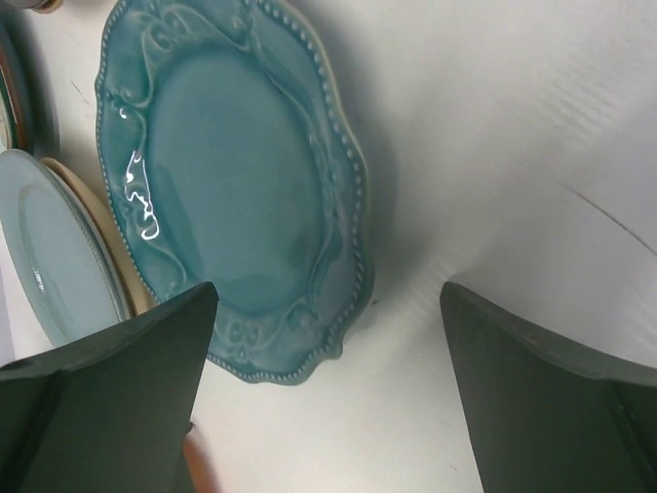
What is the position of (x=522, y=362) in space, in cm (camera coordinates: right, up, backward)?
(4.2, -2.4, -8.6)

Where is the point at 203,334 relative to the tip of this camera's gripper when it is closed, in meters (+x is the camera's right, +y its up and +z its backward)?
(-0.041, -0.010, 0.015)

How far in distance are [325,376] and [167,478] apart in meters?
0.112

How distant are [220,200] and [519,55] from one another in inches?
6.06

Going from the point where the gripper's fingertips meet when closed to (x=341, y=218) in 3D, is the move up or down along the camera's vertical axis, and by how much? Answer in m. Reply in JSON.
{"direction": "up", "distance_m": 0.030}

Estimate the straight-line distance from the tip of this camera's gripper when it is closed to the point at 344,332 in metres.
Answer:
0.019

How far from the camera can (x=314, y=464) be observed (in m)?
0.241

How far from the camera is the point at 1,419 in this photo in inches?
2.13

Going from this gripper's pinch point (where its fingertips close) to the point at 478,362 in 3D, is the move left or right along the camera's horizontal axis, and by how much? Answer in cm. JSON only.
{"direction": "right", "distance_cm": 4.3}

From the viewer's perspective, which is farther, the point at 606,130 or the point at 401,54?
the point at 401,54

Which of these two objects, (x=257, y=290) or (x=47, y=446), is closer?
(x=47, y=446)

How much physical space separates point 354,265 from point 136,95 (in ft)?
0.536

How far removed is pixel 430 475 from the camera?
185 millimetres

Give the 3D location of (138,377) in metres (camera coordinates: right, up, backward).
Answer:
(-0.043, -0.028, -0.090)

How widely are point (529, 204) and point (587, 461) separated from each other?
0.080 m

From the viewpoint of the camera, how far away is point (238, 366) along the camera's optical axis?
22.0 centimetres

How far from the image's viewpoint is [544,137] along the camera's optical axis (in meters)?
0.117

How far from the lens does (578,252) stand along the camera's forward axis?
120 mm

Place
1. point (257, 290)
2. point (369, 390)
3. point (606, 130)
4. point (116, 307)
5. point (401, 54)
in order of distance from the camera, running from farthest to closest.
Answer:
1. point (116, 307)
2. point (257, 290)
3. point (369, 390)
4. point (401, 54)
5. point (606, 130)

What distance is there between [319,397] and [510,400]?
0.143m

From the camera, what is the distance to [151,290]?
26.0 centimetres

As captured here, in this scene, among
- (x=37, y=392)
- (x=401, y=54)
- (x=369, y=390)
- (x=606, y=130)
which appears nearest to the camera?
(x=37, y=392)

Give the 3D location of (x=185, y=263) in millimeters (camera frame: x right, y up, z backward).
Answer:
(-91, -7, -251)

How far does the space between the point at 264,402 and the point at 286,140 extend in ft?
0.553

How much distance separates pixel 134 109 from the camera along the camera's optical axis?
224 millimetres

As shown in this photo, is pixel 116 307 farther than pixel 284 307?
Yes

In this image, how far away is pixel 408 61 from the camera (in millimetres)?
135
